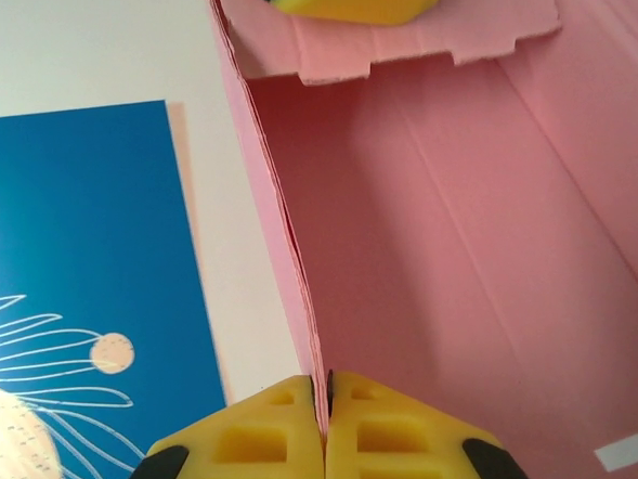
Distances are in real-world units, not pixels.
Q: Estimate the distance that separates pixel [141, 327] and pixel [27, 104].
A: 23.0 cm.
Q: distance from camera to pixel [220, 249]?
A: 41.6 cm.
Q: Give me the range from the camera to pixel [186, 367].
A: 39.9 cm.
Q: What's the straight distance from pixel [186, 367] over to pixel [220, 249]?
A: 11.5 cm.
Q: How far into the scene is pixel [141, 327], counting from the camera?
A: 39.3 cm.
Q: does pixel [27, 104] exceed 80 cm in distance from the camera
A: No.
